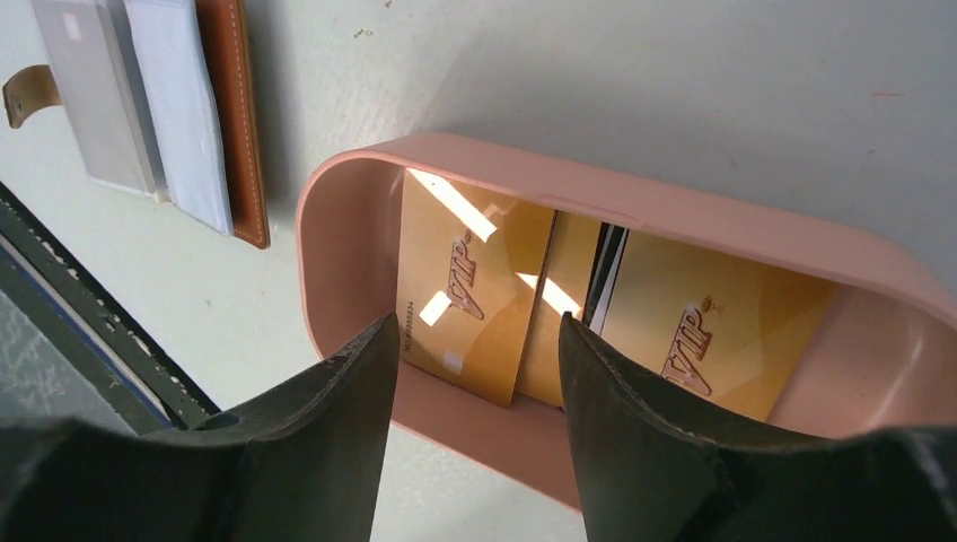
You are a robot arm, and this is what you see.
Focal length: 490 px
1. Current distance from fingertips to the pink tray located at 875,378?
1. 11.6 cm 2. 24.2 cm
1. 11.6 cm
